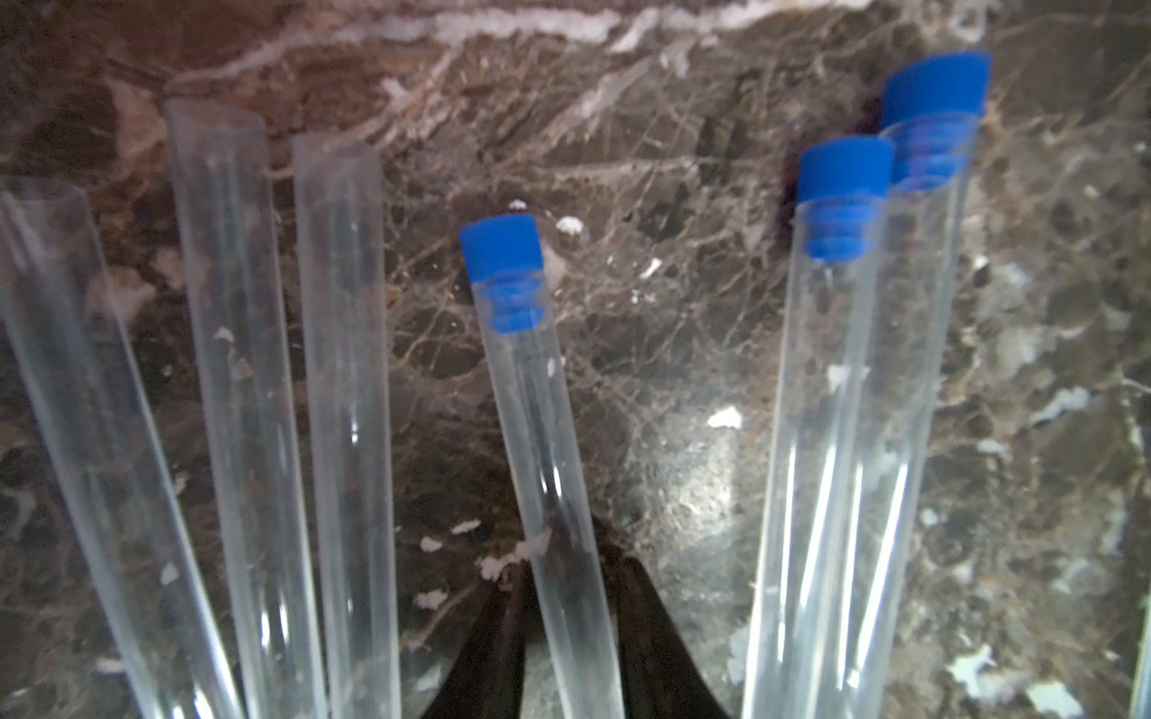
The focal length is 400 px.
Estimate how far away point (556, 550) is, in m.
0.094
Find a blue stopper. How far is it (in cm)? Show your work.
Position in the image: (497, 241)
Edges: (470, 281), (543, 267)
Span in the image = sqrt((543 - 470)^2 + (281 - 267)^2) = 74 px
Actual span: about 1.5 cm
Distance from the camera = focal length * actual span / span in the image = 400 * 1.5 / 74 = 8.1 cm
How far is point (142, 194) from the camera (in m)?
0.086
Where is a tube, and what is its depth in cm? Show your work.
Position in the image: (222, 183)
Edges: (205, 413), (292, 403)
Span in the image = sqrt((292 - 205)^2 + (413 - 403)^2) = 88 px
Actual span: about 2.0 cm
Distance from the camera = focal length * actual span / span in the image = 400 * 2.0 / 88 = 9.1 cm
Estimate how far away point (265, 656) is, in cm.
9.6
